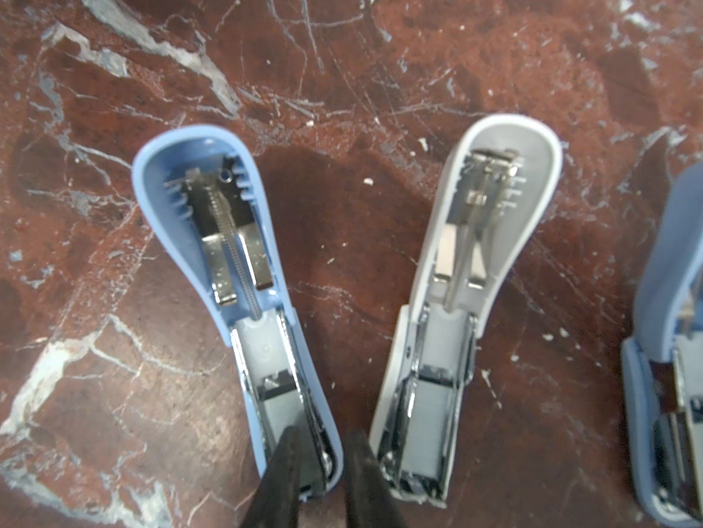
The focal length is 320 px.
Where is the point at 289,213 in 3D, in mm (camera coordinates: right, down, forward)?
(-24, -18, 118)

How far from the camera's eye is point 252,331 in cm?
10.1

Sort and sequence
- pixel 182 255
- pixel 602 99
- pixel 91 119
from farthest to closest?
pixel 602 99, pixel 91 119, pixel 182 255

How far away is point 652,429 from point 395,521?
0.109 meters

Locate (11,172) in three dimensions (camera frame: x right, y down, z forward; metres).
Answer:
(-0.128, -0.032, 0.106)

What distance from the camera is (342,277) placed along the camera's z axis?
0.388ft

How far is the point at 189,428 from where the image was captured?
0.352ft

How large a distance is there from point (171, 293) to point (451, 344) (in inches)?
3.84

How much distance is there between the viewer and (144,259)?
0.361 ft

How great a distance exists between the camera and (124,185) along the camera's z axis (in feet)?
0.365

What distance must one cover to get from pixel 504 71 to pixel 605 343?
0.341 ft

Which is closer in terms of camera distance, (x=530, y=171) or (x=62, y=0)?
(x=530, y=171)

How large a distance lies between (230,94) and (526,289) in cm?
13.2

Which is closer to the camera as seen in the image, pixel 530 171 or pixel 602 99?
pixel 530 171

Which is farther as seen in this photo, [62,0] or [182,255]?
[62,0]

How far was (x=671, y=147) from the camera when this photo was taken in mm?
139

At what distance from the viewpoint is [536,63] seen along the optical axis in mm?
135

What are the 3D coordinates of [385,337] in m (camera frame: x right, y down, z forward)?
(0.011, 0.025, 0.118)

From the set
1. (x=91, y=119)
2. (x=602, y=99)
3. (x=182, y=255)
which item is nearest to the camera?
(x=182, y=255)

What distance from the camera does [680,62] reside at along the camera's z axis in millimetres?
143

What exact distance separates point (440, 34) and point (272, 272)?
0.112m

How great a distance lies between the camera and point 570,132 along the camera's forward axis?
0.441ft

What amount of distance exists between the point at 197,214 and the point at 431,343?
82 millimetres
